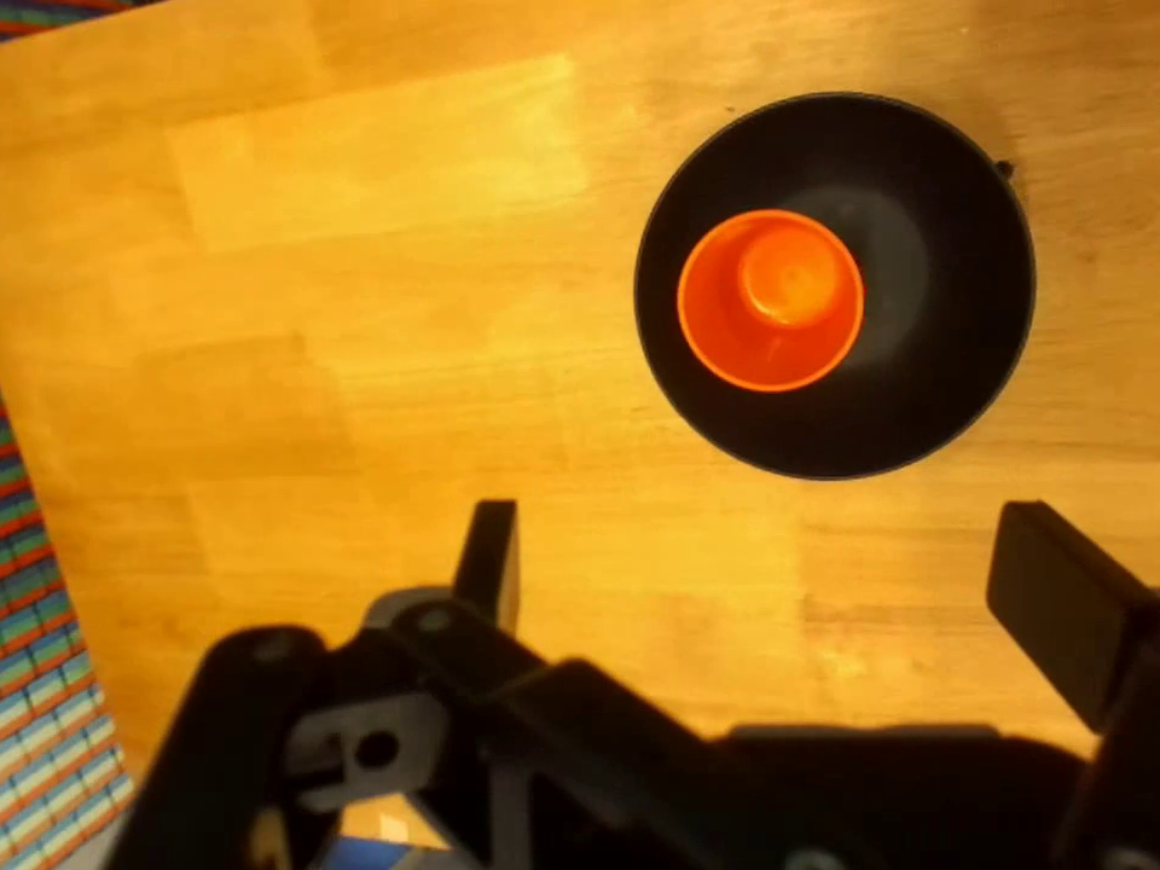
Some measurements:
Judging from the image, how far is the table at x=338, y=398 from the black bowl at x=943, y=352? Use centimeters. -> 36.2 centimeters.
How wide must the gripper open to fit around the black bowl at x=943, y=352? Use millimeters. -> 172 millimeters.
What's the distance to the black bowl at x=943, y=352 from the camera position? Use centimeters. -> 42.9 centimeters.
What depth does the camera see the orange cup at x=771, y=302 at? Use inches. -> 18.1 inches.
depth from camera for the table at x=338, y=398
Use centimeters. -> 57.0 centimeters.
